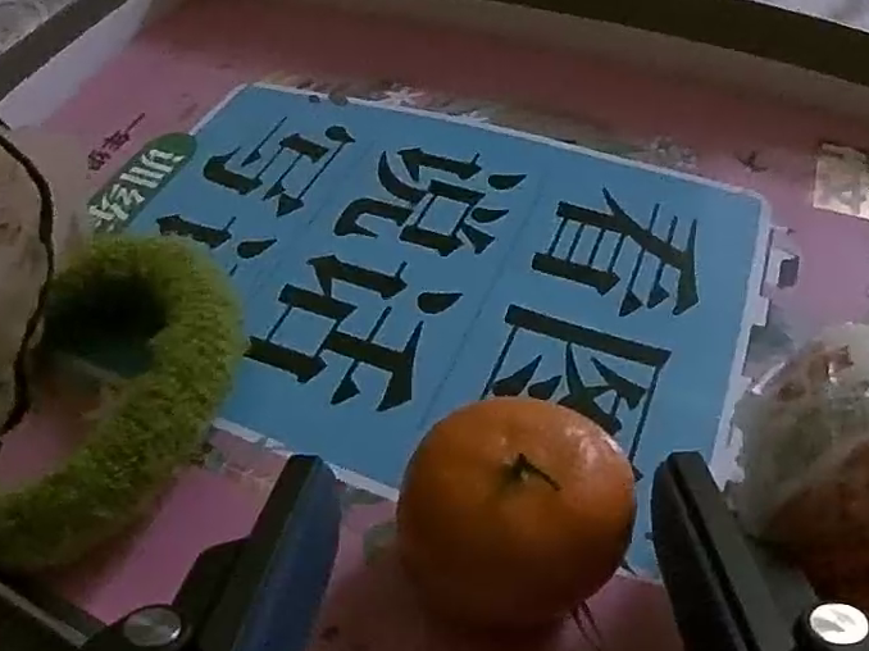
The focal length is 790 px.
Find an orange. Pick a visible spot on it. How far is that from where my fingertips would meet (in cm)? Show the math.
Where the fingertips would meet: pixel (507, 488), depth ≈ 12.9 cm
Orange: pixel (519, 499), depth ≈ 11.2 cm
Forward = object depth - fingertip depth = 11.2 - 12.9 = -1.7 cm
Right of the fingertips ≈ 0.2 cm
Down from the fingertips ≈ -0.3 cm
Distance = √(forward² + right² + down²) = √((-1.7)² + 0.2² + (-0.3)²) = 1.7 cm
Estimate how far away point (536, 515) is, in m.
0.11
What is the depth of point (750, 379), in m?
0.16
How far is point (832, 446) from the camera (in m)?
0.10
